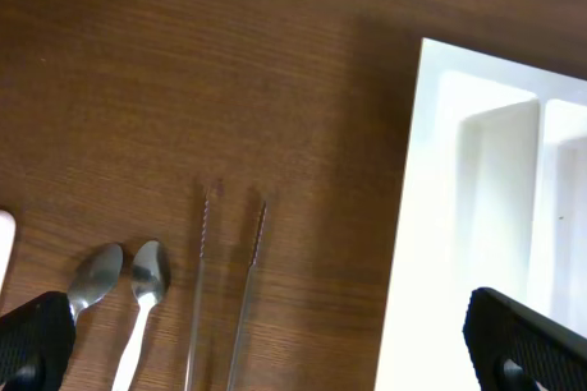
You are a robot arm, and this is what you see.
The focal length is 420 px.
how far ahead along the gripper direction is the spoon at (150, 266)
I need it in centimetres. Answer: 14.8 cm
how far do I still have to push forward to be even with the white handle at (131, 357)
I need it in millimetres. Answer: 114 mm
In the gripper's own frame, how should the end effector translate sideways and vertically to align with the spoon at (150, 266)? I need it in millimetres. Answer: 81 mm left and 110 mm down
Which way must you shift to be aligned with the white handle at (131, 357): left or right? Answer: Left
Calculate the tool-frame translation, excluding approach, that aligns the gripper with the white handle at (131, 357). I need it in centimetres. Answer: 9.1 cm left and 15.7 cm down
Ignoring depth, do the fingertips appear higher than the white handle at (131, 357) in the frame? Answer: Yes
